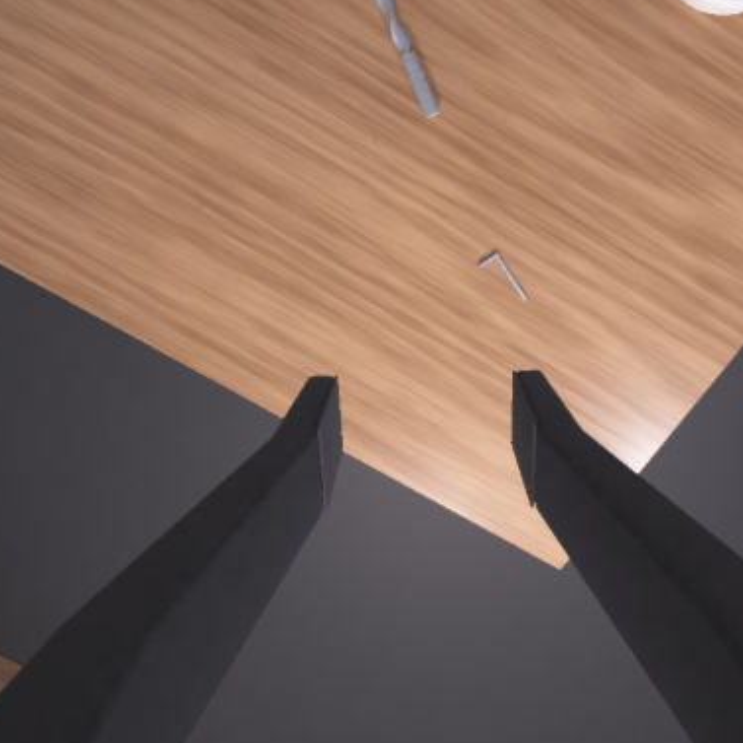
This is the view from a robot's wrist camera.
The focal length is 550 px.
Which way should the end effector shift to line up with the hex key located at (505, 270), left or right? right
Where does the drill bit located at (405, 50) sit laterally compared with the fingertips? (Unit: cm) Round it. left 1cm
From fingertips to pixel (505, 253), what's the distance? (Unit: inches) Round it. about 11in
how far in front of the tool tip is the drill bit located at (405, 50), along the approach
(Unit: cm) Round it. about 27cm
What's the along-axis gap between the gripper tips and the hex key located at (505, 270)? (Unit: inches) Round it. about 11in
